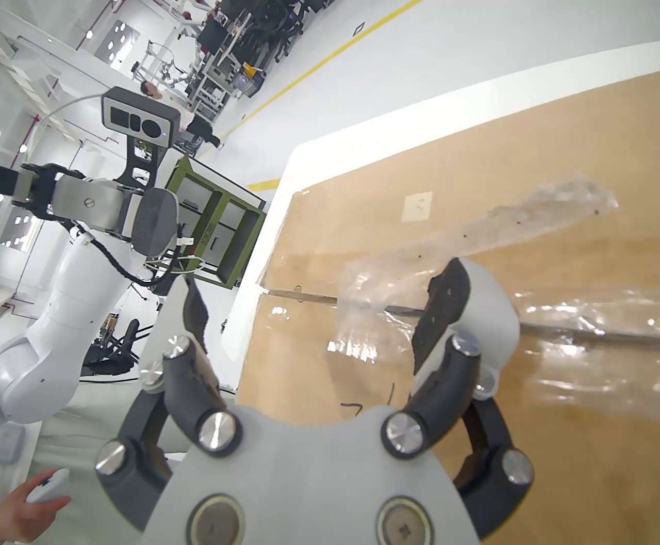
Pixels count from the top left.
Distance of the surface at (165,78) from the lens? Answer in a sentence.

The picture puts the surface at (165,78) at a depth of 4.251 m.

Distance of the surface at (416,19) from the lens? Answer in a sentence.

The picture puts the surface at (416,19) at a depth of 1.561 m.

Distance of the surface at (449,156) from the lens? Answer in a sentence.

The picture puts the surface at (449,156) at a depth of 0.160 m.

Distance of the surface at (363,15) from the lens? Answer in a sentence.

The picture puts the surface at (363,15) at a depth of 2.126 m.

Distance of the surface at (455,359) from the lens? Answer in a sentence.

The picture puts the surface at (455,359) at a depth of 0.069 m.

